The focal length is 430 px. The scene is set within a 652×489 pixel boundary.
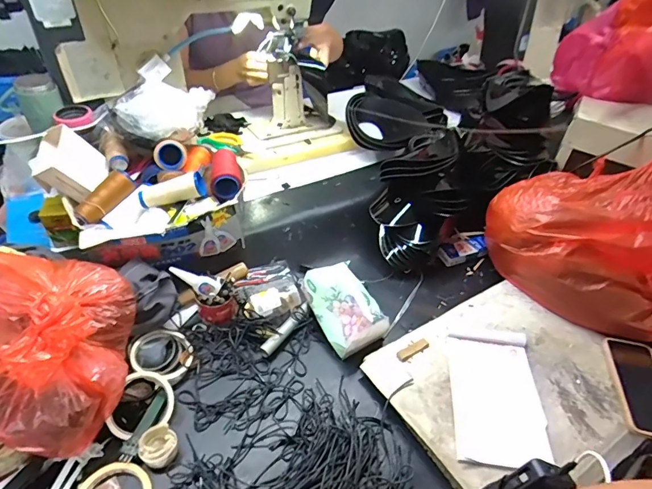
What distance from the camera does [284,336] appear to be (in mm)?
724

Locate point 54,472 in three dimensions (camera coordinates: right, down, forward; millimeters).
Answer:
(-353, 298, 564)

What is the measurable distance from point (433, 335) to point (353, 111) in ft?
2.00

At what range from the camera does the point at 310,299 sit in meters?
0.75

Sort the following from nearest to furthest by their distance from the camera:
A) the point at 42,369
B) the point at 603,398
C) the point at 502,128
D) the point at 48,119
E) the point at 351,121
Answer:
the point at 42,369, the point at 603,398, the point at 48,119, the point at 502,128, the point at 351,121

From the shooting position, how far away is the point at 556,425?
0.63 metres

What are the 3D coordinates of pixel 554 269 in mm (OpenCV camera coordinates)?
(388, 42, 735)

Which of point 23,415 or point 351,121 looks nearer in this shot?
point 23,415

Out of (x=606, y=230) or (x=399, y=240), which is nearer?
(x=606, y=230)

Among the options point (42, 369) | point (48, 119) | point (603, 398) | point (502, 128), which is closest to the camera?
point (42, 369)

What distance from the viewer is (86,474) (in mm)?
571

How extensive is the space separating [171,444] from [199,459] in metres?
0.04

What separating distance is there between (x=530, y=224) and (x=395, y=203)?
0.26 meters

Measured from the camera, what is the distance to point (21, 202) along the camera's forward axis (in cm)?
87.9

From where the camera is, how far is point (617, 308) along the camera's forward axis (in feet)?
2.33

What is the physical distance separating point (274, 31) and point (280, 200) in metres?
0.39

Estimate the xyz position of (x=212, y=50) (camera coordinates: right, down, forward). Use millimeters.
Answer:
(-312, -534, 1194)

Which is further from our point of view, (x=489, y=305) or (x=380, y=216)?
(x=380, y=216)

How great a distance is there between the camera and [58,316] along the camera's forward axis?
0.52 meters

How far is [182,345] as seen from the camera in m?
0.72

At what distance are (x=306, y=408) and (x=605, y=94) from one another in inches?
32.29

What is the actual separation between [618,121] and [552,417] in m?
0.55

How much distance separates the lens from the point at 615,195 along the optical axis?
28.02 inches
